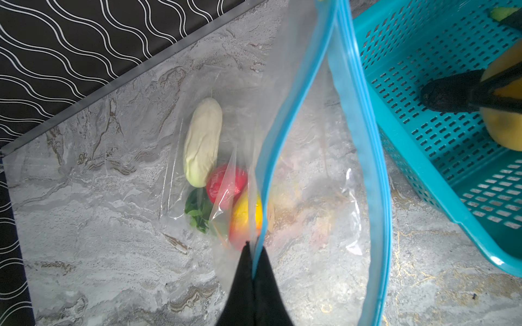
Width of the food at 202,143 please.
4.8 cm.
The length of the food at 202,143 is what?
13.3 cm.
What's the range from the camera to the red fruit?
27.4 cm.
